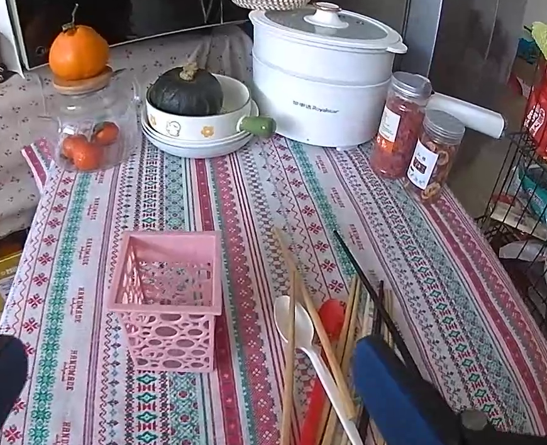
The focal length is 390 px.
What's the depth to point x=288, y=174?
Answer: About 53.0 cm
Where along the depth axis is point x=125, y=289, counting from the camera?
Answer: About 26.6 cm
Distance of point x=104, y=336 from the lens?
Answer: About 31.8 cm
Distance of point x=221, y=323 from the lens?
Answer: About 35.0 cm
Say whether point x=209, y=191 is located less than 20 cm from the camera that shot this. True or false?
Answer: False
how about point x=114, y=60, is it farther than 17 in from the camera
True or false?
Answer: True
